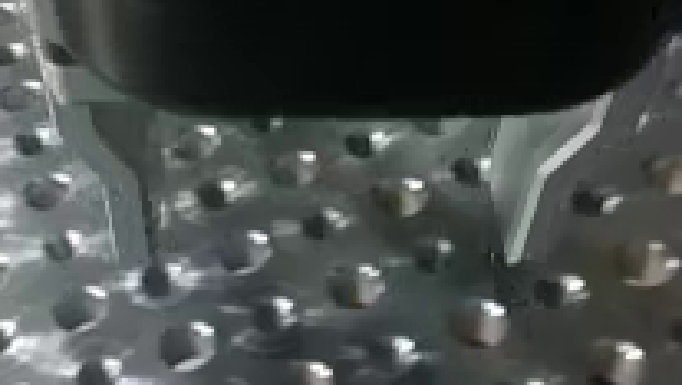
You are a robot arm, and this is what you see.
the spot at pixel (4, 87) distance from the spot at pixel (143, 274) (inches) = 2.4
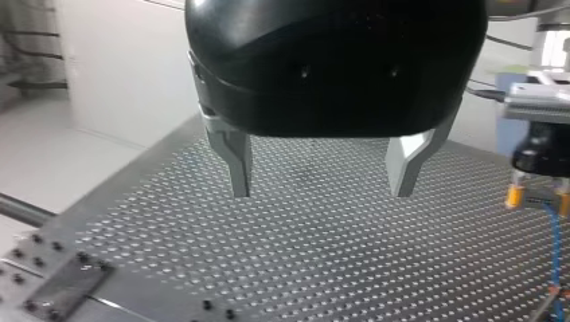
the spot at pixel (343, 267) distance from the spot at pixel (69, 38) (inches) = 71.2
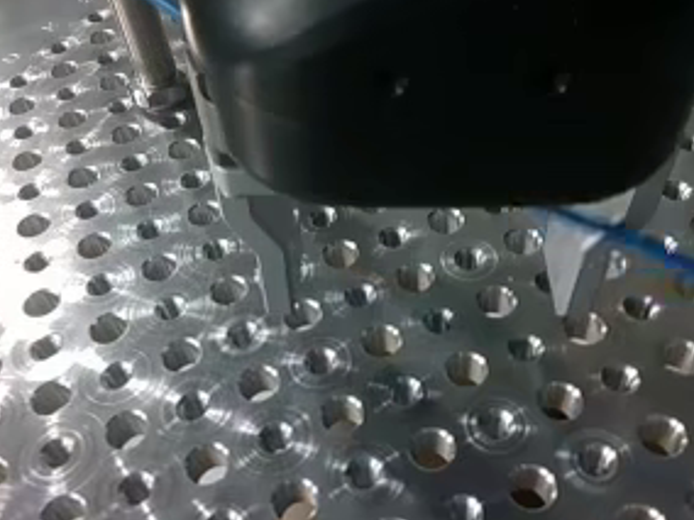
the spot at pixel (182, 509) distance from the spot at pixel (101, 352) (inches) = 1.8
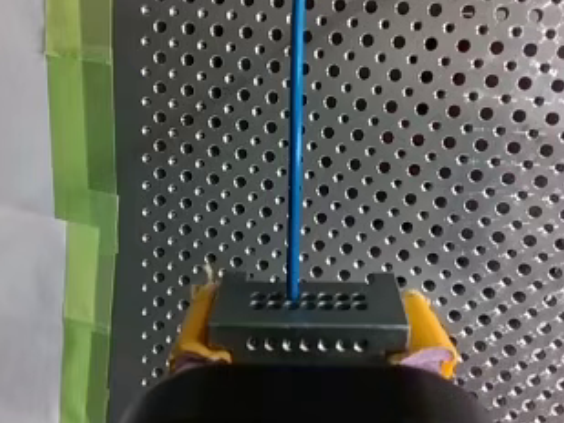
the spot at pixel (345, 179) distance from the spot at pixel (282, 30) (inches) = 4.2
